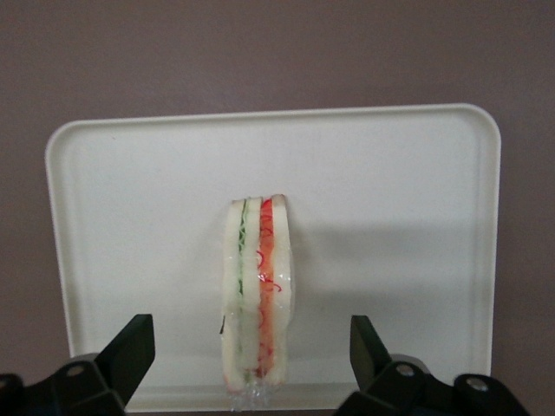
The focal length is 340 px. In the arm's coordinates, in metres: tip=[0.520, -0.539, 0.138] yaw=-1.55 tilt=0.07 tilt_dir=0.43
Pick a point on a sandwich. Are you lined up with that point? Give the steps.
Sandwich: at (259, 286)
Where the gripper would land: (265, 274)
Offset right in the picture ≈ -0.004 m
Offset up in the picture ≈ -0.008 m
Picture right, in the arm's axes = (cos(yaw), sin(yaw)) = (cos(-1.55), sin(-1.55)) = (0.021, -1.000)
Picture up, in the arm's axes = (-sin(yaw), cos(yaw)) = (1.000, 0.021)
Move = offset right × picture right + offset up × picture up = -0.004 × (0.021, -1.000) + (-0.008) × (1.000, 0.021) = (-0.008, 0.004) m
New position = tip + move = (0.520, -0.539) + (-0.008, 0.004) = (0.512, -0.535) m
Distance to move = √((-0.008)² + 0.004²) = 0.009 m
Lined up (within 0.02 m)? 0.009 < 0.02, so yes
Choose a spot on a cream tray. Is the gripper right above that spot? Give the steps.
Cream tray: at (390, 217)
Where the gripper would land: (265, 274)
Offset right in the picture ≈ 0.105 m
Offset up in the picture ≈ 0.033 m
Picture right, in the arm's axes = (cos(yaw), sin(yaw)) = (cos(-1.55), sin(-1.55)) = (0.021, -1.000)
Picture up, in the arm's axes = (-sin(yaw), cos(yaw)) = (1.000, 0.021)
Move = offset right × picture right + offset up × picture up = 0.105 × (0.021, -1.000) + 0.033 × (1.000, 0.021) = (0.035, -0.104) m
New position = tip + move = (0.520, -0.539) + (0.035, -0.104) = (0.555, -0.643) m
Distance to move = √(0.035² + (-0.104)²) = 0.110 m
Lined up (within 0.02 m)? 0.110 ≥ 0.02, so no
